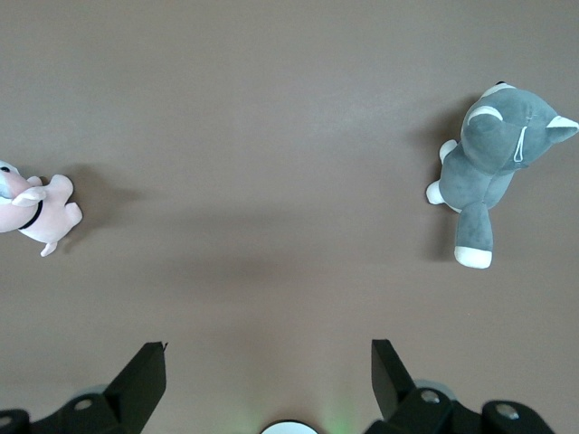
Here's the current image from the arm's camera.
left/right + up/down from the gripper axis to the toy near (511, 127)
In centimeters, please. It's 29.9 cm right and 14.4 cm up.
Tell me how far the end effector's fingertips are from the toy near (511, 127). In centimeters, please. 44.9 cm, roughly.
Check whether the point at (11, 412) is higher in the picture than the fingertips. No.
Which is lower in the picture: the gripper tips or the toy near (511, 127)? In the picture, the gripper tips appear lower than the toy near (511, 127).
